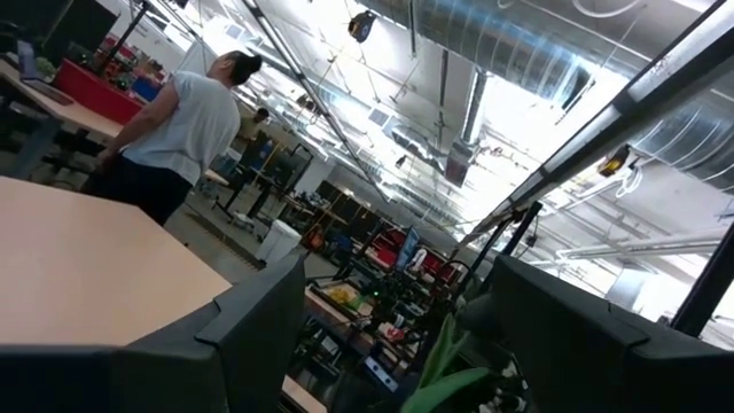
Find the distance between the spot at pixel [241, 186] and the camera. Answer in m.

About 5.78 meters

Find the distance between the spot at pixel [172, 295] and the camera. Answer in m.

About 0.99 meters

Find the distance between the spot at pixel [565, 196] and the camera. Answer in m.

About 4.28 meters

